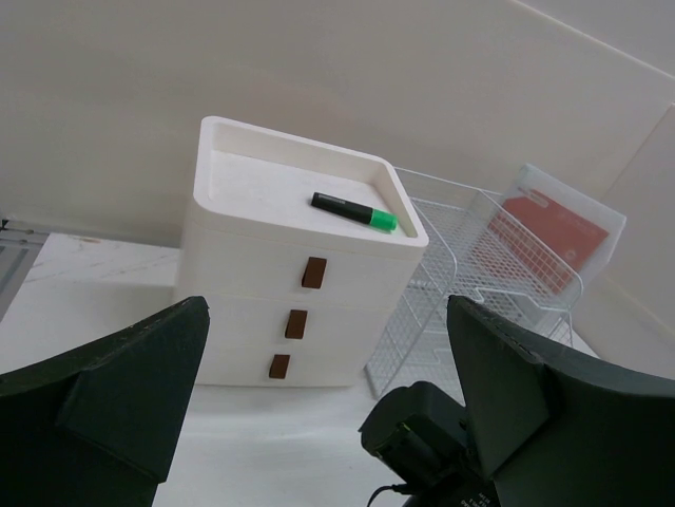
Estimate how far from the lens the point at <156, 34> is. 56.5 centimeters
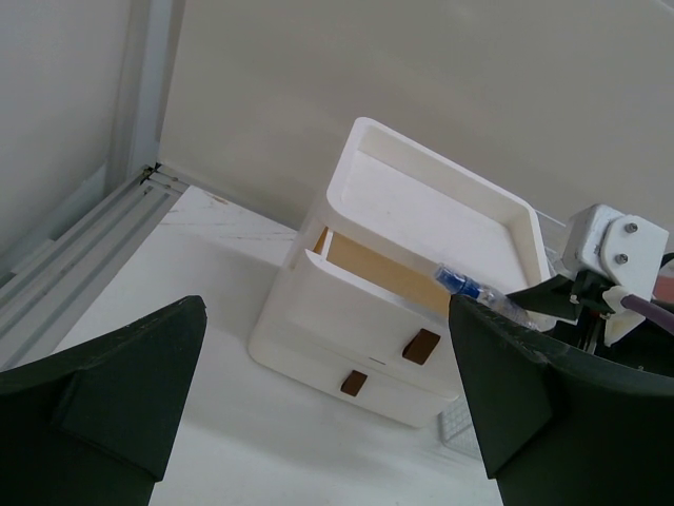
Estimate how far from the lens the point at <344, 355> is. 48.9 centimeters
